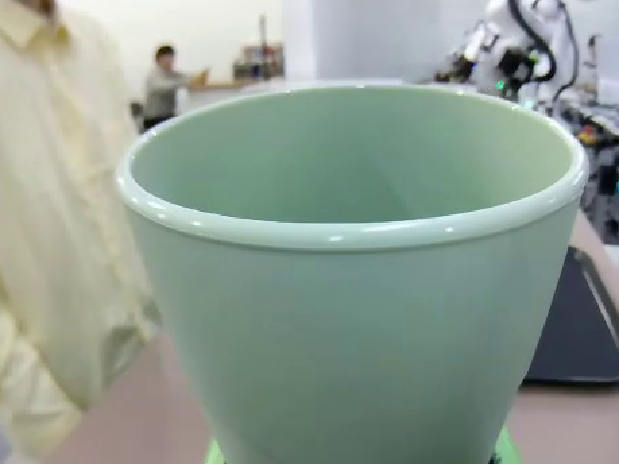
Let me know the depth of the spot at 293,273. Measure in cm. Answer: 6.3 cm
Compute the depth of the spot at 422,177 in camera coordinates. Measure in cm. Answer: 12.8 cm
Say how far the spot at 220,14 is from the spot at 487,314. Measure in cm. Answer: 434.7 cm
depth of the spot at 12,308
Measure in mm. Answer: 593 mm
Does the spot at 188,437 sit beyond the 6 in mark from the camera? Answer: Yes
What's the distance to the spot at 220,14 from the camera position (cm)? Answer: 390.5 cm
